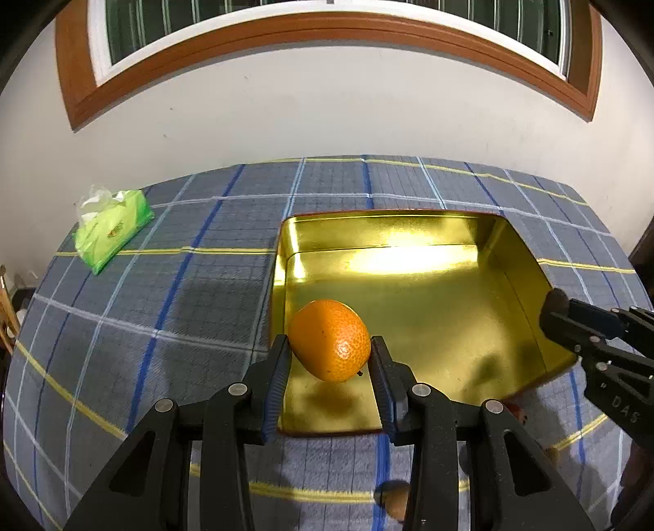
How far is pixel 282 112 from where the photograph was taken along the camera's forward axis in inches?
17.64

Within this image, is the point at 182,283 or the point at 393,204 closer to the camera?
the point at 182,283

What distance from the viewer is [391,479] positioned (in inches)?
4.95

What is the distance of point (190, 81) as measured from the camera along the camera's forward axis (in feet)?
1.175

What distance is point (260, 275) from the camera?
0.243 meters

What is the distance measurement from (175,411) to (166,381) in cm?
15.0

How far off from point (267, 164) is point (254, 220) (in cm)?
16.1

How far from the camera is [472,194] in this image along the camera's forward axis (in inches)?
13.29

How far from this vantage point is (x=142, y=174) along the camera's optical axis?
1.676 feet

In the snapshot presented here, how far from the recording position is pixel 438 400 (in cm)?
6.9

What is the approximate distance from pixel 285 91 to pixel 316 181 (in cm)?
26.0

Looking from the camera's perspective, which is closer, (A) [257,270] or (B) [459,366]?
(B) [459,366]

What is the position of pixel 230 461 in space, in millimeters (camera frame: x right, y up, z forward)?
(-24, -46, 46)

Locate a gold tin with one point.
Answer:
(511, 261)

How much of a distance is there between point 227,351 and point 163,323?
0.082 meters

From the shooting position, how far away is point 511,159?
499 millimetres

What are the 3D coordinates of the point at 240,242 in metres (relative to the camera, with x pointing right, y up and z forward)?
(-0.101, 0.039, 0.274)

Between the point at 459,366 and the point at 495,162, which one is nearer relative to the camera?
the point at 459,366
